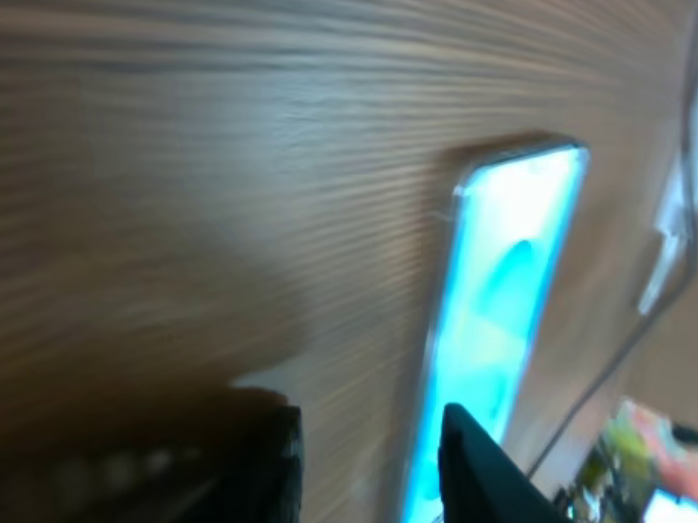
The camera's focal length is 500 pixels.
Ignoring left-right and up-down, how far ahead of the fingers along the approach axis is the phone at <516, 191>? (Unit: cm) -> 5.8 centimetres
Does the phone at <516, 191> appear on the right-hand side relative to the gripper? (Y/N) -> Y
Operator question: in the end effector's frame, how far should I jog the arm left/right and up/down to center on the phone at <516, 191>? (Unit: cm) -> right: 4.0 centimetres, up: 2.8 centimetres
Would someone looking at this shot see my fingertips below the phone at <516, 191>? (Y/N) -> Y
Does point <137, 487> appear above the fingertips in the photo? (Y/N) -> N
